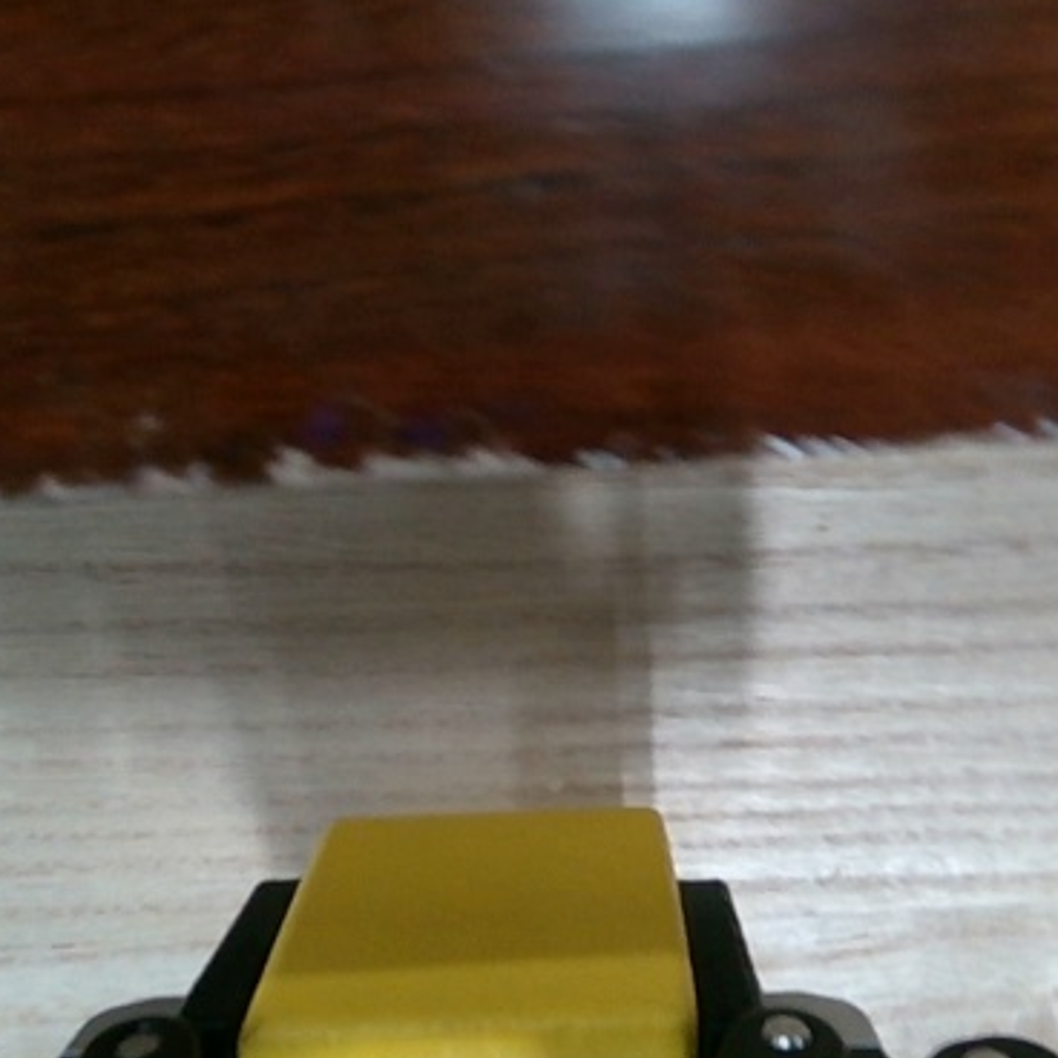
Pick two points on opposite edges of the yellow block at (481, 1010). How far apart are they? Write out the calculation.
True span ≈ 4.8 cm
Edge pixels: (248, 1010), (697, 1010)
Span in the image = 697 - 248 = 449 px
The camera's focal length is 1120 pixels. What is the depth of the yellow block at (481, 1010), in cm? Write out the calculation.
Distance from the camera = focal length * true span / span in the image = 1120 * 4.8 / 449 = 12.0 cm
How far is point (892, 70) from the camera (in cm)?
8.3
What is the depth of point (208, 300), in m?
0.084
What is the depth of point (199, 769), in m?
0.182
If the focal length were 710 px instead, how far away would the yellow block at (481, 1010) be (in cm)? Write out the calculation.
Distance from the camera = focal length * true span / span in the image = 710 * 4.8 / 449 = 7.6 cm
